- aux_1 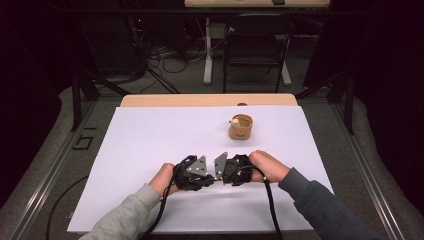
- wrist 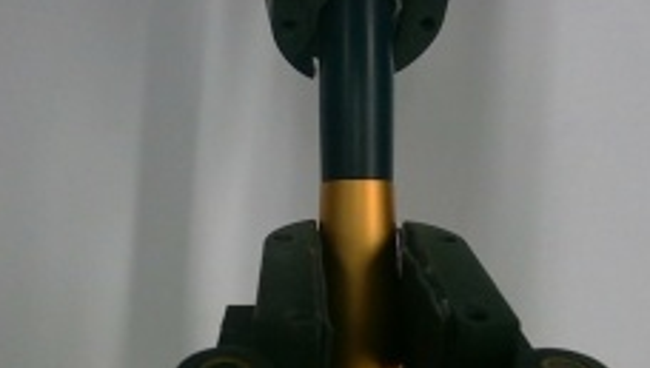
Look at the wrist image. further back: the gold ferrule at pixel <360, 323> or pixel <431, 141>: pixel <431, 141>
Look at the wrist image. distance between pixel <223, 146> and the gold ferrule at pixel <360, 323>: 9.0 cm
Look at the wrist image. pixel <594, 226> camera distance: 19.5 cm
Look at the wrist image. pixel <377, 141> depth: 8.6 cm
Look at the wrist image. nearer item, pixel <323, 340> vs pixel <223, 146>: pixel <323, 340>
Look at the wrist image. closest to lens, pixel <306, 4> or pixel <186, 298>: pixel <306, 4>
